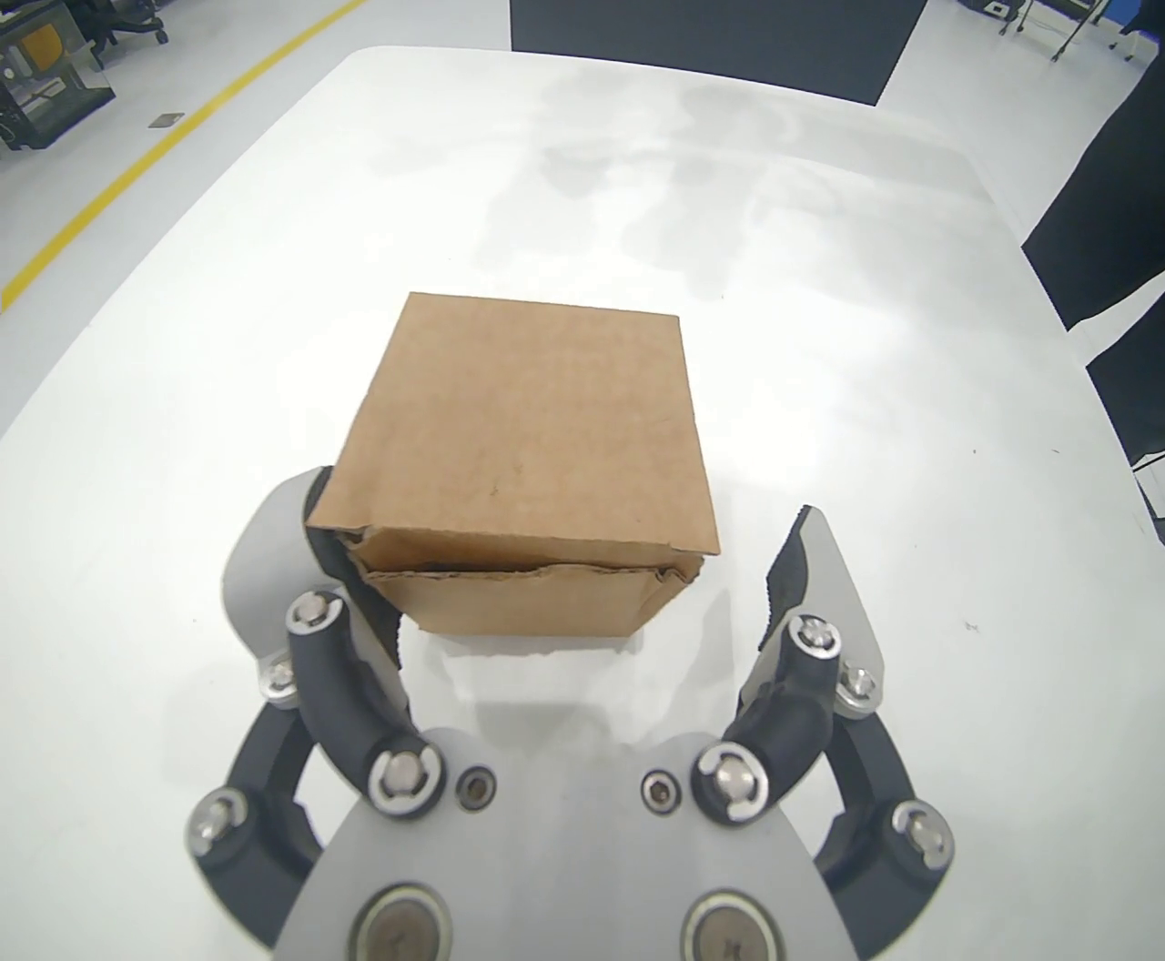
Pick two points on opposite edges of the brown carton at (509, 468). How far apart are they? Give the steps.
Physical size ≈ 7.9 cm
Endpoints: (340, 456), (707, 484)
Size in the image = √((707 - 340)² + (484 - 456)²) = 368 px
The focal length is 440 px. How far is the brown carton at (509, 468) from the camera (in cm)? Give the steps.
Depth = focal length × physical size / size in the image = 440 × 7.9 / 368 = 9.4 cm
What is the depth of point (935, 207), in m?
0.312
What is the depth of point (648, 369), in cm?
11.4
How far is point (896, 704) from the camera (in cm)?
15.3
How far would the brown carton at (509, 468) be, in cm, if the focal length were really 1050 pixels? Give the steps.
Depth = focal length × physical size / size in the image = 1050 × 7.9 / 368 = 22.5 cm
